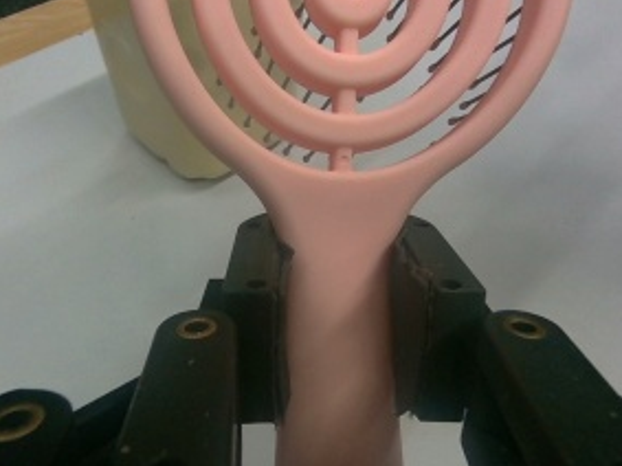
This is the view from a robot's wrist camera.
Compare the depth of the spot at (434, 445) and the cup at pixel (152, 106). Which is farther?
cup at pixel (152, 106)
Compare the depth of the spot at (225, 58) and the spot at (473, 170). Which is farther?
spot at (473, 170)
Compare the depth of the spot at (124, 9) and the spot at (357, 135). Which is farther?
spot at (124, 9)
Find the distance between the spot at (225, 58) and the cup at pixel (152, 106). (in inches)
6.8
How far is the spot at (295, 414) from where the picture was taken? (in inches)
3.0
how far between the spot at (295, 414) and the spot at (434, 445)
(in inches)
5.3
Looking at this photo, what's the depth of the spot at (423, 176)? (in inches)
2.9
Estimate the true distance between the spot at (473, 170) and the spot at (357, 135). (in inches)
9.0
